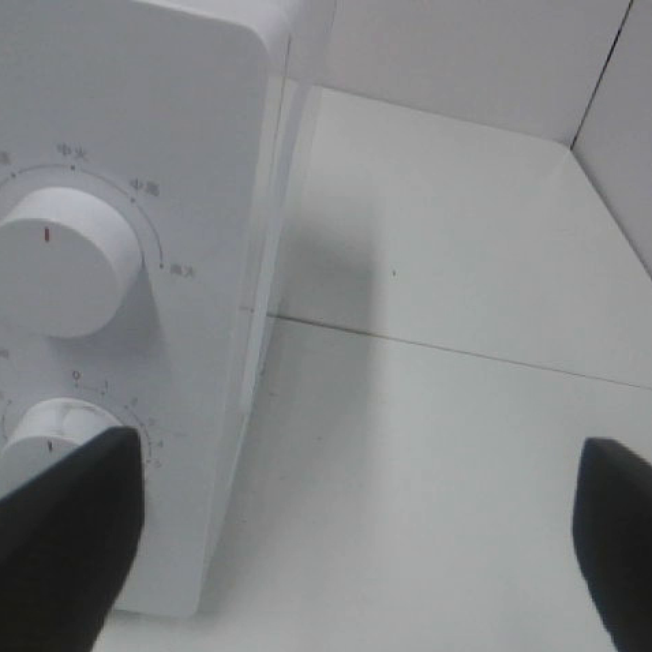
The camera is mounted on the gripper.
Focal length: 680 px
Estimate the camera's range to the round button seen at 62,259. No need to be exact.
Approximately 18 cm.
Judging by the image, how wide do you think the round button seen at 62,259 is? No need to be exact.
Just about 4 cm.
